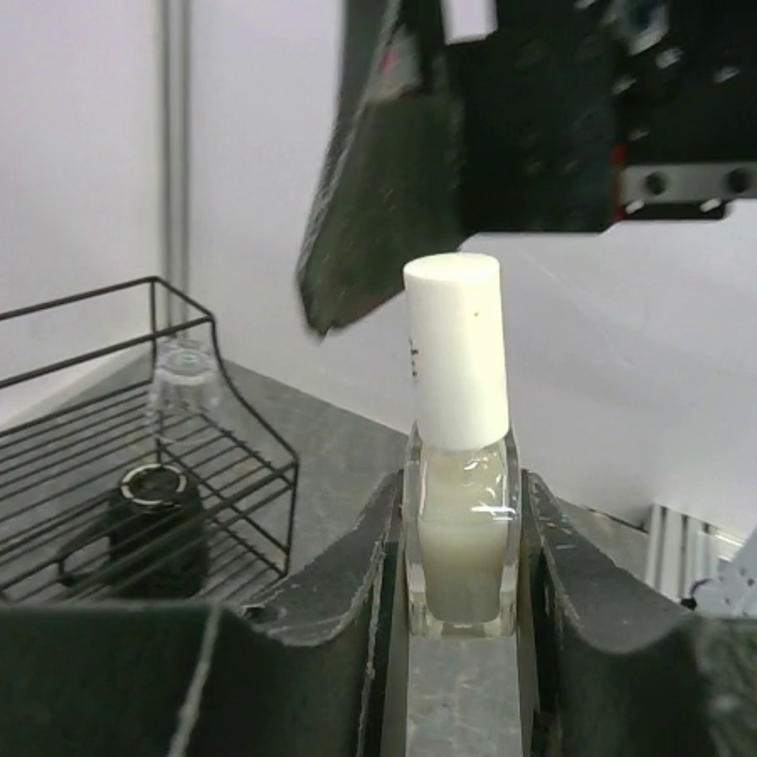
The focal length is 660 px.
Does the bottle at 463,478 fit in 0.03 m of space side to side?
Yes.
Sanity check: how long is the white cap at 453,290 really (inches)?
1.3
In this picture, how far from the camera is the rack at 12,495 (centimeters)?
64.3
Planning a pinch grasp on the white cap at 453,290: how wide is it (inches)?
0.6
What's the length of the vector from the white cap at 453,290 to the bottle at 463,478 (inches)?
1.3
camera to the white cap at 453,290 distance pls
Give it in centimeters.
10.0
